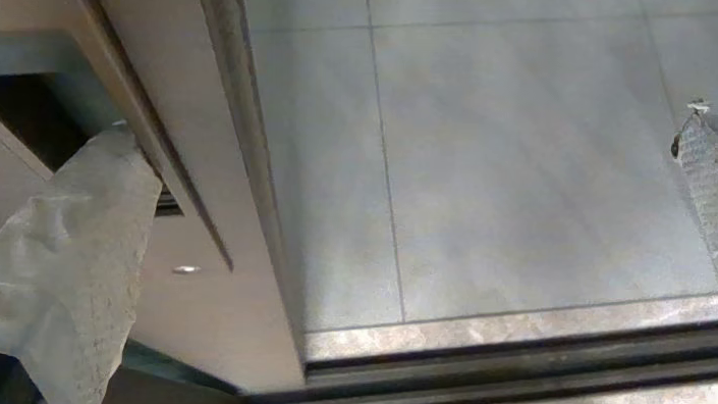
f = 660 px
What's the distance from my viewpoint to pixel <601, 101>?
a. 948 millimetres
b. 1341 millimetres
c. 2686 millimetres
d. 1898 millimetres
b
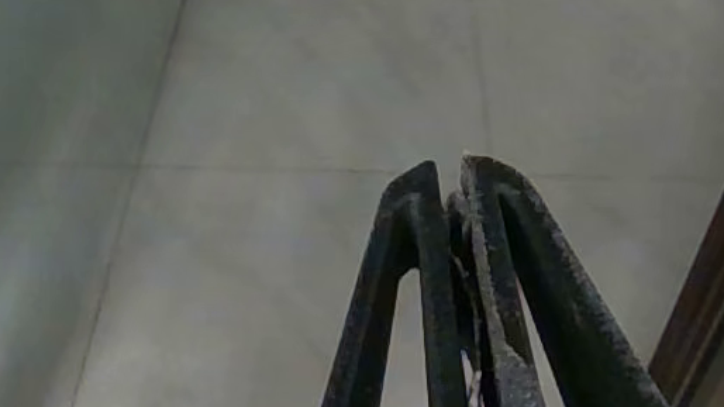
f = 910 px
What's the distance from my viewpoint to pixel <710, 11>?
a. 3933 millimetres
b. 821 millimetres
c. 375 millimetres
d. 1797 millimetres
d
